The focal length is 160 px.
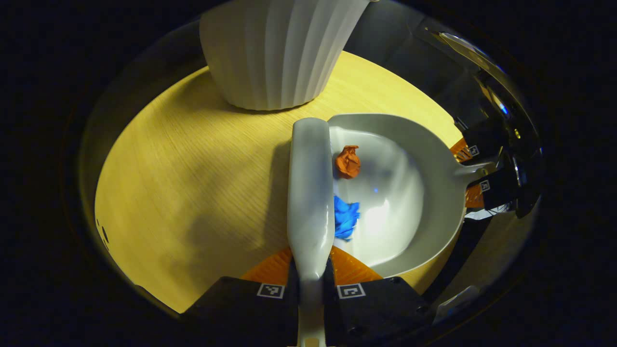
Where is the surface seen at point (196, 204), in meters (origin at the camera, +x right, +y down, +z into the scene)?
(-0.143, 0.040, 0.158)

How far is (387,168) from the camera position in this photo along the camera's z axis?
0.636ft

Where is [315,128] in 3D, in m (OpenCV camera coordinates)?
(0.007, -0.051, 0.136)

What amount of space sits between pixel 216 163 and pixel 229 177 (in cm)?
3.1

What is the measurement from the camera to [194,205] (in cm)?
15.8

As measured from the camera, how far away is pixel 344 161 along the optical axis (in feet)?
0.556

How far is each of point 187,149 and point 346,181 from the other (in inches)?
9.24

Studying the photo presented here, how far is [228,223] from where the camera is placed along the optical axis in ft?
0.517

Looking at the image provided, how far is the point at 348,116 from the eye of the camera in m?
0.181

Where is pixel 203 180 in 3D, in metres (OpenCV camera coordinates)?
(-0.137, 0.004, 0.169)

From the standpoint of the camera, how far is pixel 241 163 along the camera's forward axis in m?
0.182

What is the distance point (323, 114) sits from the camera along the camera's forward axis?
0.723 feet

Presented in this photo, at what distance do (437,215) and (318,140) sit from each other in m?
0.207

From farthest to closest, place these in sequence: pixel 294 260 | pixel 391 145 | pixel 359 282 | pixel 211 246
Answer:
pixel 391 145 → pixel 211 246 → pixel 294 260 → pixel 359 282

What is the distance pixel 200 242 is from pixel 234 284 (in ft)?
0.411

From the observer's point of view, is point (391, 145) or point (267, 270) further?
point (391, 145)

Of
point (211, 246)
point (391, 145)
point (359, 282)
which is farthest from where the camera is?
point (391, 145)

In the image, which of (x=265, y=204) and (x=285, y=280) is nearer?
(x=285, y=280)

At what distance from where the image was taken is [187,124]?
189 millimetres

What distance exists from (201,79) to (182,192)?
1.003ft

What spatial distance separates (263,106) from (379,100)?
0.221m

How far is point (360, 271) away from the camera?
0.283 ft
